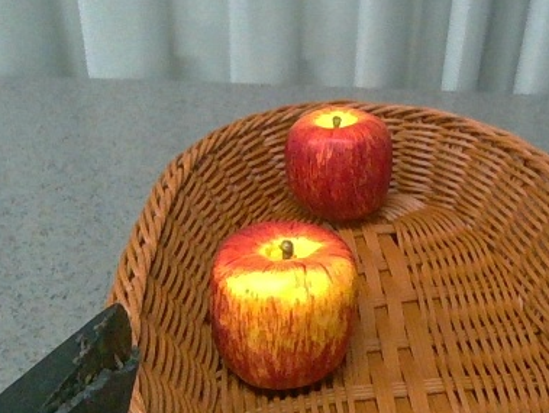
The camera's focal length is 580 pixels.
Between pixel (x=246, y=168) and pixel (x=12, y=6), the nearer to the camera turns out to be pixel (x=246, y=168).
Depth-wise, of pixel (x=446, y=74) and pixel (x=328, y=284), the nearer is pixel (x=328, y=284).
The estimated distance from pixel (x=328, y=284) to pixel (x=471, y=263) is 137 millimeters.
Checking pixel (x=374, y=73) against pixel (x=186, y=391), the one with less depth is pixel (x=186, y=391).
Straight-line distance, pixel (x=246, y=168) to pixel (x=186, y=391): 178 millimeters.
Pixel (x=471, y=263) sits 341 millimeters from the camera.
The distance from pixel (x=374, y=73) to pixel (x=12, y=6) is 413 millimeters.
